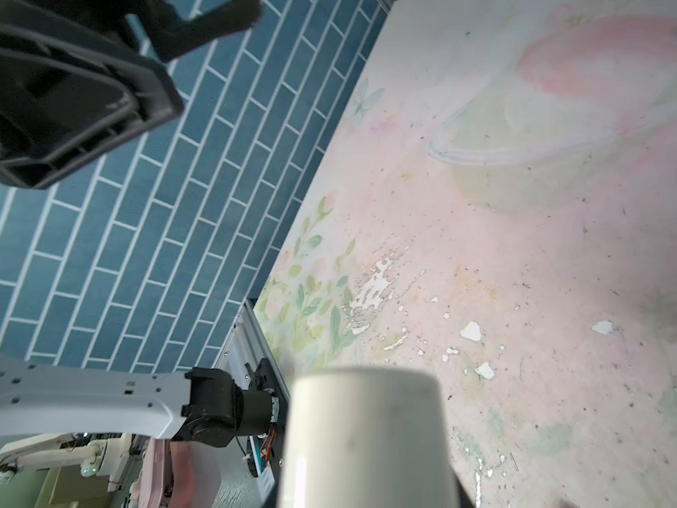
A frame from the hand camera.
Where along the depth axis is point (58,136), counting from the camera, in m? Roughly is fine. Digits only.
0.10
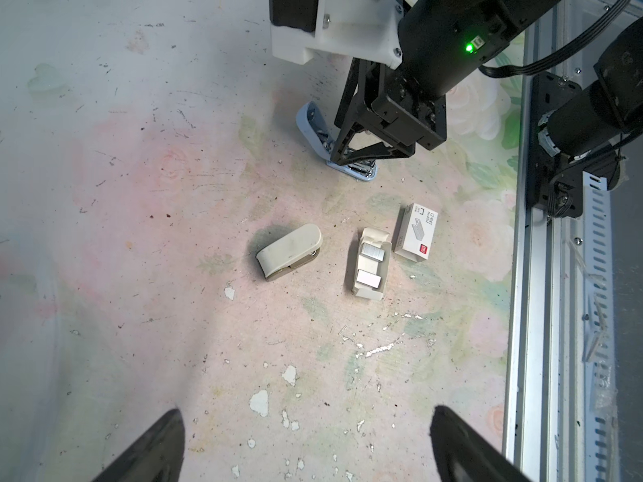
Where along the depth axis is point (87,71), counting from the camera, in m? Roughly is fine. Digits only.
0.29
